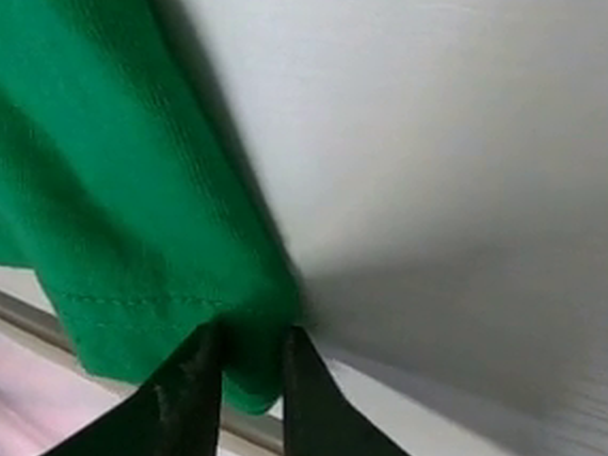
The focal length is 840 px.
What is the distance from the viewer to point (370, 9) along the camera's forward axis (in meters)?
0.09

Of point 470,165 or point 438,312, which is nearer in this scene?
point 470,165

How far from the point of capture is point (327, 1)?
3.50 inches

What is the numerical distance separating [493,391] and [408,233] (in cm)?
3.3

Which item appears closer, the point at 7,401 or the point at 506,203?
the point at 506,203

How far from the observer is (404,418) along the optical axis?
0.515 feet

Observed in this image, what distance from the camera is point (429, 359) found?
134 mm

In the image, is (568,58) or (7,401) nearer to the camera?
(568,58)

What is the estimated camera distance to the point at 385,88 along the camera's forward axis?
0.308 feet

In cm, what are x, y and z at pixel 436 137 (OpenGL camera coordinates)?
(1.5, 1.0, -9.4)

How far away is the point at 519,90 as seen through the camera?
82 mm

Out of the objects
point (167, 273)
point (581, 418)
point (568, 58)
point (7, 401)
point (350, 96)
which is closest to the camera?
point (568, 58)

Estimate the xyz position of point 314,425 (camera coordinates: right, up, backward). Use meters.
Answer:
(0.001, -0.023, -0.098)

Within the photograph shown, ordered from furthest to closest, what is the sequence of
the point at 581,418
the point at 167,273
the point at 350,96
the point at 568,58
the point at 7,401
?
the point at 7,401 > the point at 167,273 > the point at 581,418 > the point at 350,96 > the point at 568,58

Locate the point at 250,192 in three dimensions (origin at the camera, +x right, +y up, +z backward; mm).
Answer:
(-8, 5, -129)

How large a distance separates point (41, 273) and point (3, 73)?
0.05 m

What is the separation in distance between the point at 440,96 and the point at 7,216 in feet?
0.36

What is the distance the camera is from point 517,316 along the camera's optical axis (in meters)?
0.11

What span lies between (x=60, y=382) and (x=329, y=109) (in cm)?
24.3

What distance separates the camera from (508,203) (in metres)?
0.10

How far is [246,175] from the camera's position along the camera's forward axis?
0.13m

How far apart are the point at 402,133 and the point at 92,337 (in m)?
0.10

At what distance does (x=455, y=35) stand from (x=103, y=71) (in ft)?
0.17
